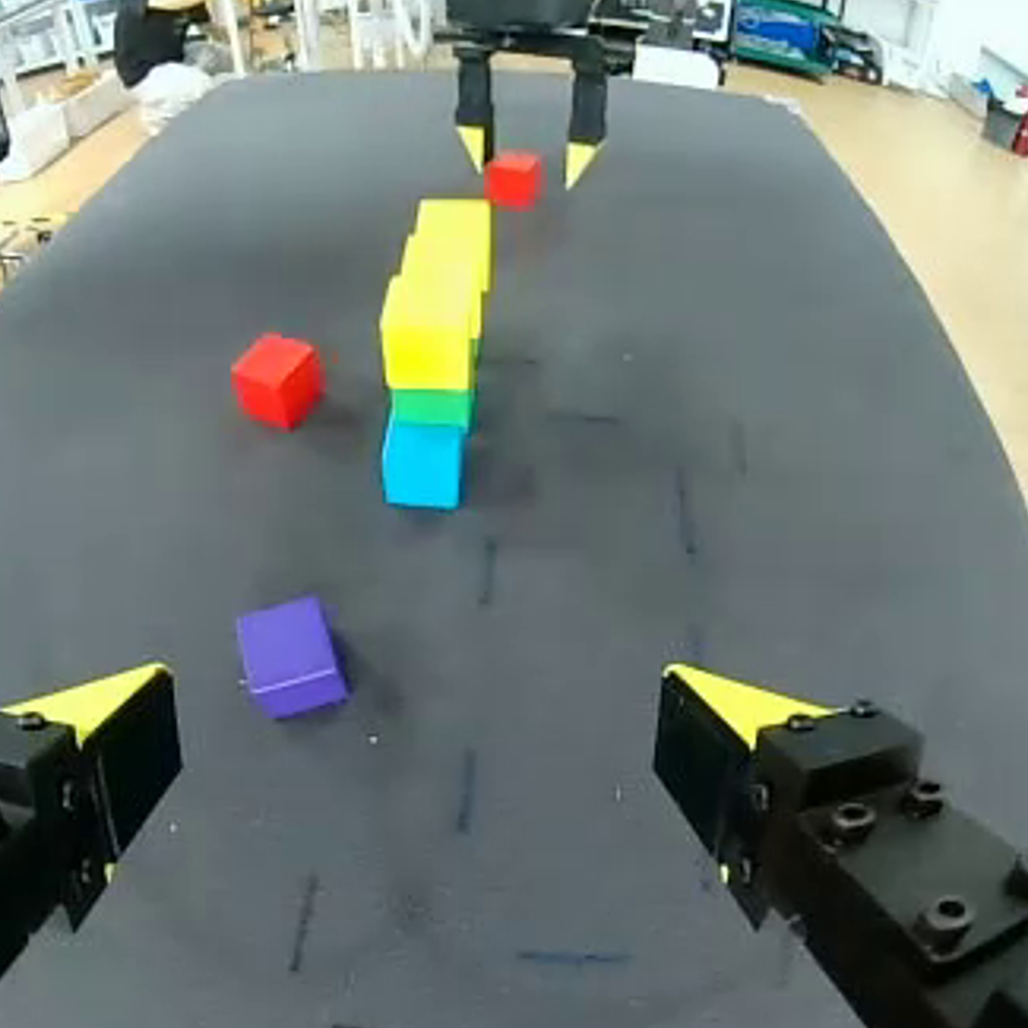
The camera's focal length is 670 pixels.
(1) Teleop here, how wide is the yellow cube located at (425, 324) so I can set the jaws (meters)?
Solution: approx. 0.031 m
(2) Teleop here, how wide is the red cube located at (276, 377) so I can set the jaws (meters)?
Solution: approx. 0.039 m
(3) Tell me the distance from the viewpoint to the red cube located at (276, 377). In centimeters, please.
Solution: approx. 29.8 cm
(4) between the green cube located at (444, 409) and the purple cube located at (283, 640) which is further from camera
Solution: the green cube
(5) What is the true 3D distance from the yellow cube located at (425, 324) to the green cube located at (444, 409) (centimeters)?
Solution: approx. 4.5 cm
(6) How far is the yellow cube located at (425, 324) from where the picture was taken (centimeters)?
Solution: approx. 22.6 cm
